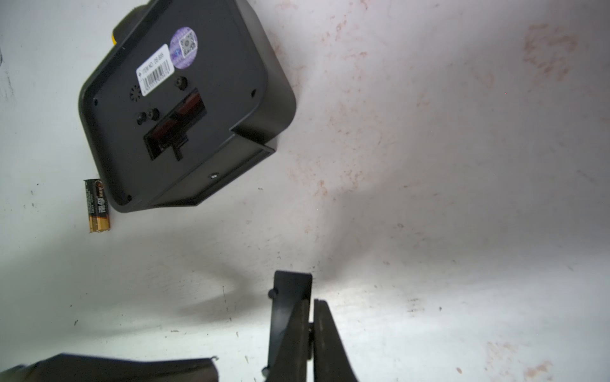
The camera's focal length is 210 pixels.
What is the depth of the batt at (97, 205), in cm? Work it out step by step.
True span ≈ 4.8 cm
Edges: (94, 179), (100, 231)
Apparent span = √((100 − 94)² + (231 − 179)²) = 52 px
Distance from the camera = focal length × true span / apparent span = 210 × 4.8 / 52 = 19.4 cm
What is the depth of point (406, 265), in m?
0.127
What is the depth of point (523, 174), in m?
0.107
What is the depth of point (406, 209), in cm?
12.6
